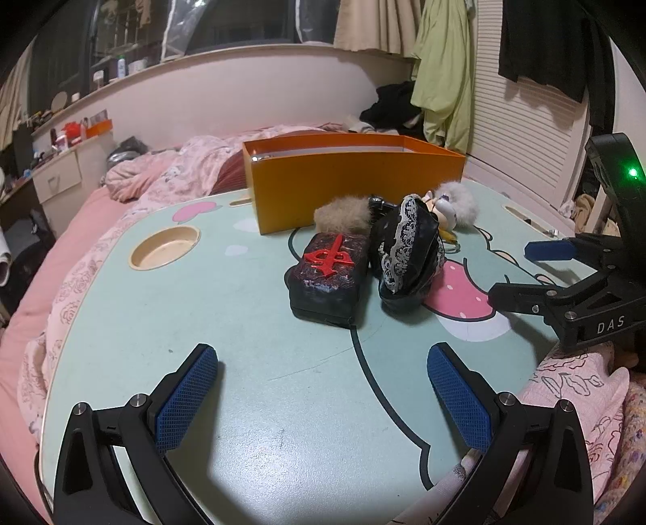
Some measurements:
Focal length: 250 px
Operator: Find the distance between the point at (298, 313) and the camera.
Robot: 13.9 cm from the camera.
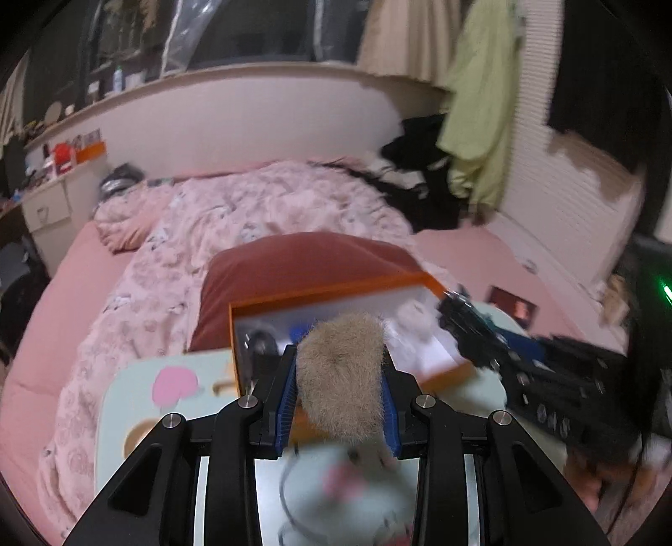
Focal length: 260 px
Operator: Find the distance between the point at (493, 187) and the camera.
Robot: 87.6 cm from the camera.
